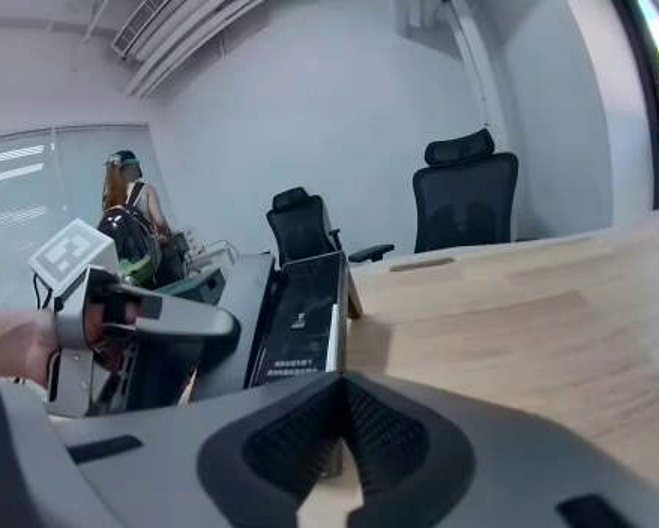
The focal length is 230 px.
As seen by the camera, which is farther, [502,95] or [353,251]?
[353,251]

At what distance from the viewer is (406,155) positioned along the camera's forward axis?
150.1cm

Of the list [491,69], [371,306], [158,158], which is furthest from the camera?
[158,158]

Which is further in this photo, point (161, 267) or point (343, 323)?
point (161, 267)

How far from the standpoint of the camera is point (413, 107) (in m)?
1.355

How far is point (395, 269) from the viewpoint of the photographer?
39.4cm

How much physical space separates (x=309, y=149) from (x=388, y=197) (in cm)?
73.8

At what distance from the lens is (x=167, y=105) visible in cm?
196.0

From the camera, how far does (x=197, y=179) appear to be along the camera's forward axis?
84.17 inches

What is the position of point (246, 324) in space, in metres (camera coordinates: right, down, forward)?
(-0.070, 0.051, 0.183)

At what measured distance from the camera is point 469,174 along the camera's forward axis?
2.822 ft

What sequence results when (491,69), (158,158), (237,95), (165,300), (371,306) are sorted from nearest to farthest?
(165,300)
(371,306)
(491,69)
(237,95)
(158,158)

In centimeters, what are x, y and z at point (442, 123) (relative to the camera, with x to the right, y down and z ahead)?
(78.4, -99.0, 133.1)

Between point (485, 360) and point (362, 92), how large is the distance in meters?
1.859

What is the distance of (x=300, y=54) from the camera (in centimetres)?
143.2

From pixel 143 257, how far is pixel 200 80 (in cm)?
200.5

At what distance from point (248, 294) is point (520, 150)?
1611 millimetres

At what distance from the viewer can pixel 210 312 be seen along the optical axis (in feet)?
0.510

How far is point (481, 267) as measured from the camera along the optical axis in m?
0.295

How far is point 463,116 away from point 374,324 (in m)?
1.726

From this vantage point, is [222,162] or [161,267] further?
[222,162]

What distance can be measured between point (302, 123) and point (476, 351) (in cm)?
194.2

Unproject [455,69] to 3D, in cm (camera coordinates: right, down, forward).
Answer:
(86.4, -136.0, 114.7)
